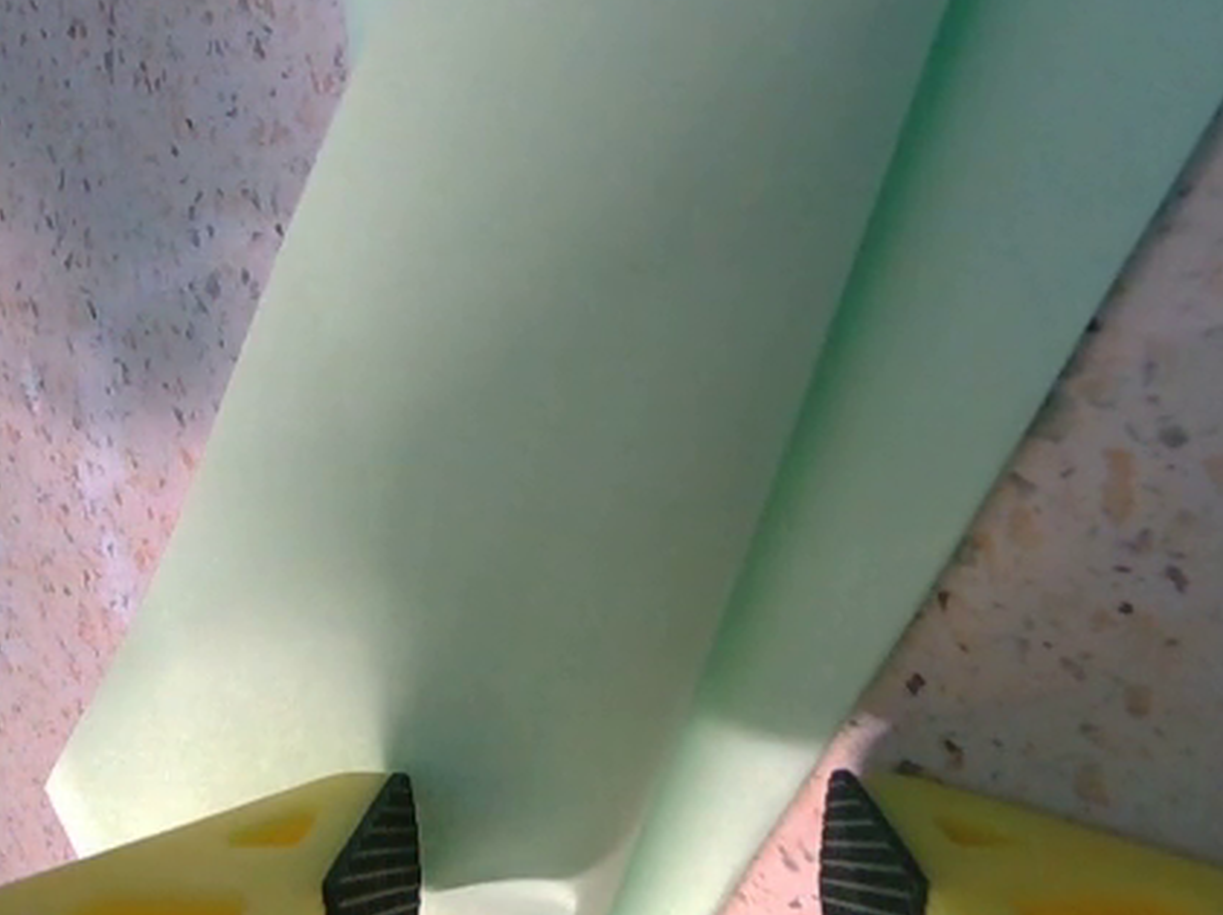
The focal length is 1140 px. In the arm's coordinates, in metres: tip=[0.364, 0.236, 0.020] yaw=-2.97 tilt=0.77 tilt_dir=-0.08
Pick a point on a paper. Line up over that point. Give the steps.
Paper: pixel (474, 512)
Where the gripper would land: (714, 766)
Gap right in the picture: about -0.013 m
Gap up in the picture: about 0.026 m
Picture right, in the arm's axes = (cos(yaw), sin(yaw)) = (cos(-2.97), sin(-2.97)) = (-0.985, -0.171)
Picture up, in the arm's axes = (-sin(yaw), cos(yaw)) = (0.171, -0.985)
Move = gap right * picture right + gap up * picture up = -0.013 * (-0.985, -0.171) + 0.026 * (0.171, -0.985) = (0.017, -0.023) m
Target = tip + move = (0.364, 0.236) + (0.017, -0.023) = (0.381, 0.213) m
Distance to move = sqrt(0.017^2 + (-0.023)^2) = 0.029 m
Lined up already (within 0.02 m)? 0.029 >= 0.02, so no
